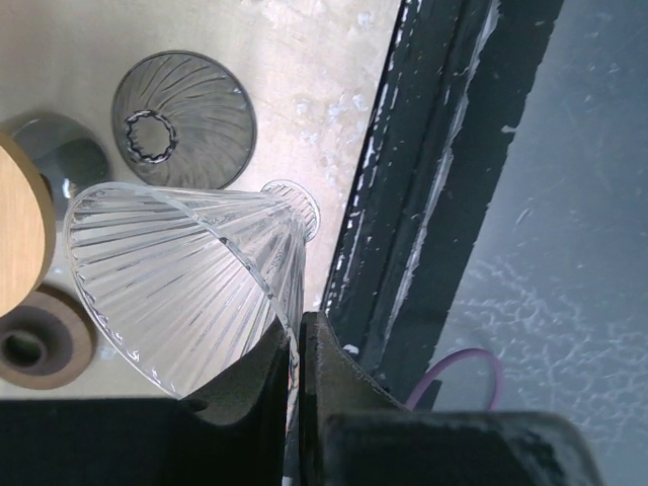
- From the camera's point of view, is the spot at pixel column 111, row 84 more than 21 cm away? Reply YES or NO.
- YES.
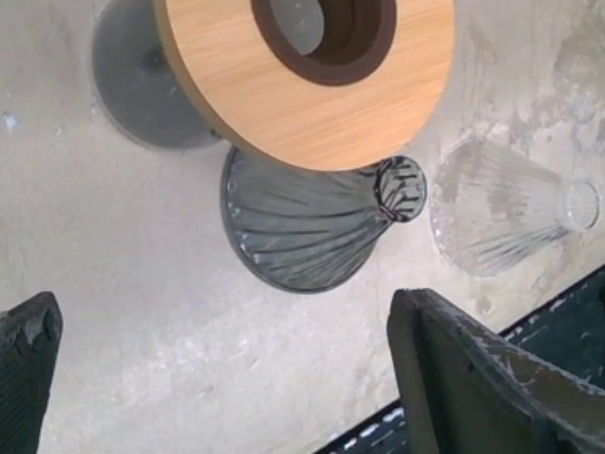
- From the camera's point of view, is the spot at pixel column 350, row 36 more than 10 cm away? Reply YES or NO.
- YES.
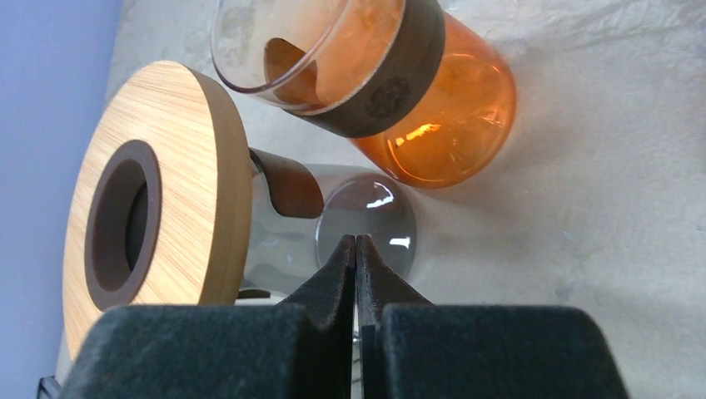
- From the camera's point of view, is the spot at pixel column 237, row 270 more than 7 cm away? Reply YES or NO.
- YES.
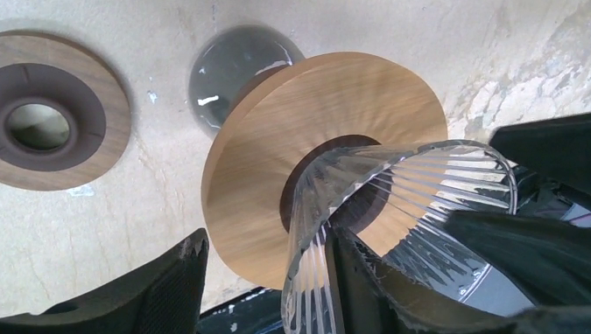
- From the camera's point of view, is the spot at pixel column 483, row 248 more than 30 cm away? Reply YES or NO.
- NO.
